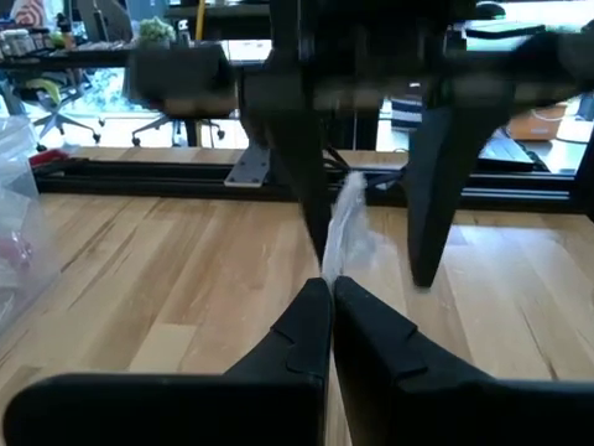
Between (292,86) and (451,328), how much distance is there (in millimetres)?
265

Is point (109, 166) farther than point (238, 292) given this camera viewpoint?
Yes

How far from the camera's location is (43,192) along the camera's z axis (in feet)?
1.852

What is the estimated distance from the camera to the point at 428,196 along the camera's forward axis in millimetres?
159

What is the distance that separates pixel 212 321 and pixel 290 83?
252 millimetres

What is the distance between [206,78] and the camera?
141mm

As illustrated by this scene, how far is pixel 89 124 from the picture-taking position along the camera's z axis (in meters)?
3.097

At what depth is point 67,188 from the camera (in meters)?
0.561

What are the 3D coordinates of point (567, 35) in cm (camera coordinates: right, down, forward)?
(9.3, -6.5, 14.1)

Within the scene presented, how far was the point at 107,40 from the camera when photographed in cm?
186.3

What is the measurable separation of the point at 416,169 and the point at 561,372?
0.746 ft

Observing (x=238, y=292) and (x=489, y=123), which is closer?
(x=489, y=123)

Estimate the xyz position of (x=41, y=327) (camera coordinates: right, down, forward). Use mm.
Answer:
(-226, 92, 341)

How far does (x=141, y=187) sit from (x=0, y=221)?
0.231m

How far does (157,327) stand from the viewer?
34.0 cm

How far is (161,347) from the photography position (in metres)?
0.321

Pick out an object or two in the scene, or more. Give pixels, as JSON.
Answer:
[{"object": "plastic bag", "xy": [344, 229]}]

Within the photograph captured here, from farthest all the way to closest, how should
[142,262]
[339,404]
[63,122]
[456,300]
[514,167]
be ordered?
[63,122] → [514,167] → [142,262] → [456,300] → [339,404]
